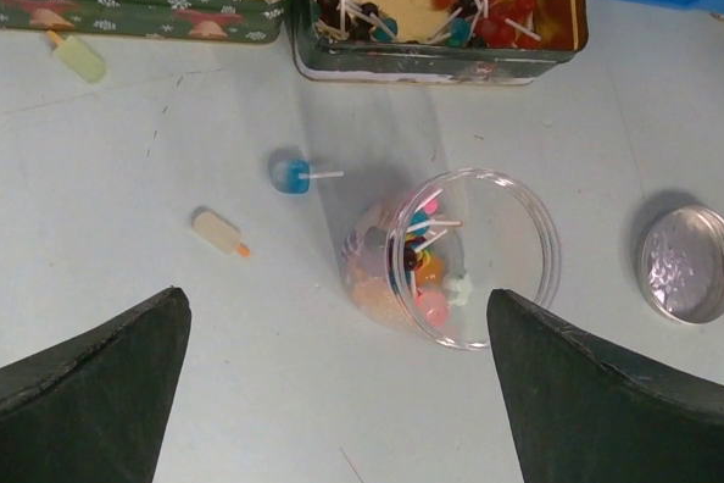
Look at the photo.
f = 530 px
The horizontal offset in the image from the tool tip to the blue lollipop near (293, 173) is 1.0 inches left.
The along-axis distance from the fingertips to the blue lollipop near (293, 173) works out to 5.8 inches.
